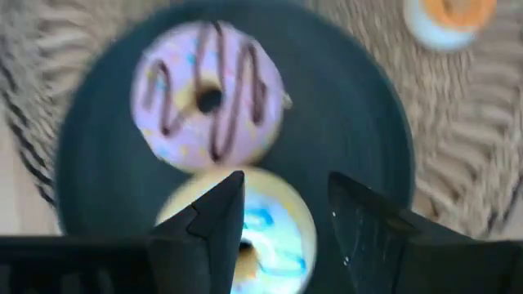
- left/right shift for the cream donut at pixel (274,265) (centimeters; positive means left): +0.5
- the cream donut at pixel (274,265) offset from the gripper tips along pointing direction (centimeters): 0.6
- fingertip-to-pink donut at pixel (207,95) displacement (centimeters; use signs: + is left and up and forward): [+3.9, +3.2, +4.2]
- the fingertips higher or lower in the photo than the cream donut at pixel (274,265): higher
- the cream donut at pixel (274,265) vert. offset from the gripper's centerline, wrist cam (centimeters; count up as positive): -4.6
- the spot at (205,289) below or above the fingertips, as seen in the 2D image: below
